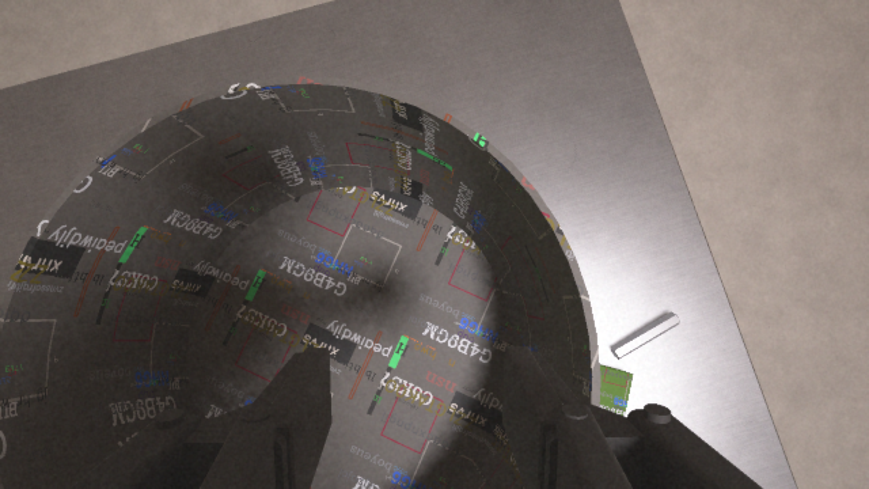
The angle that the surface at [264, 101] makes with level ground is 89 degrees.
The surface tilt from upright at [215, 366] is 90 degrees.
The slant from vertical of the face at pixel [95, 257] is 2 degrees.
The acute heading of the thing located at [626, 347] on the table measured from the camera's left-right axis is 29 degrees.
